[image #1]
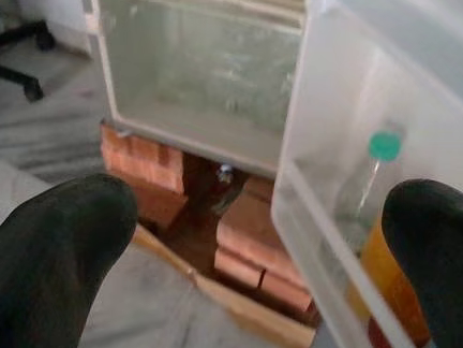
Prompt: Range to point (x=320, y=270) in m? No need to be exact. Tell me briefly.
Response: Along the camera's viewing axis, point (x=320, y=270) is 0.51 m out.

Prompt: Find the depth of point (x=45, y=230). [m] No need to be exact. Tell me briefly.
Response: Looking through the camera, point (x=45, y=230) is about 0.07 m away.

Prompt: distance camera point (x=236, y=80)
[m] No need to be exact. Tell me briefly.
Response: The camera sees point (x=236, y=80) at a depth of 0.78 m.

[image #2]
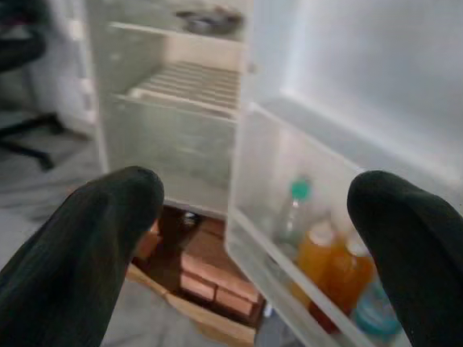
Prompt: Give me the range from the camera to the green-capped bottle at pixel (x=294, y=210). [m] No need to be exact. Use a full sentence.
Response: Seen from the camera, the green-capped bottle at pixel (x=294, y=210) lies at a depth of 0.53 m.

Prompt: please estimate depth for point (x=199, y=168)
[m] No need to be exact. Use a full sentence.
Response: The distance from the camera to point (x=199, y=168) comes out to 0.88 m.

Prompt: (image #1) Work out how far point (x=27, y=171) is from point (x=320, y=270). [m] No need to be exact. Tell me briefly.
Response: Straight-line distance, point (x=27, y=171) to point (x=320, y=270): 0.78 m.

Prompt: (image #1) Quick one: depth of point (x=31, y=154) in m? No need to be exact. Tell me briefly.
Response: Point (x=31, y=154) is at a depth of 1.06 m.

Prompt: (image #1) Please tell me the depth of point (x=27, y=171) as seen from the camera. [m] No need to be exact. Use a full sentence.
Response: Seen from the camera, point (x=27, y=171) lies at a depth of 1.02 m.

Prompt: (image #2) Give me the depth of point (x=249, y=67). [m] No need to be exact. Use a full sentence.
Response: As far as I can tell, point (x=249, y=67) is 0.45 m from the camera.

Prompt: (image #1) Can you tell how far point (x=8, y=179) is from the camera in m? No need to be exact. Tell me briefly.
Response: The range from the camera to point (x=8, y=179) is 1.00 m.

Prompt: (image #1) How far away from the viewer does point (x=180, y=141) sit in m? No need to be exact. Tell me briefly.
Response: Point (x=180, y=141) lies at roughly 0.80 m from the camera.

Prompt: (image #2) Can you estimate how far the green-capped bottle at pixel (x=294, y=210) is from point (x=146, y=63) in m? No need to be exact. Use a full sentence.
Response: The straight-line distance between point (x=146, y=63) and the green-capped bottle at pixel (x=294, y=210) is 0.60 m.

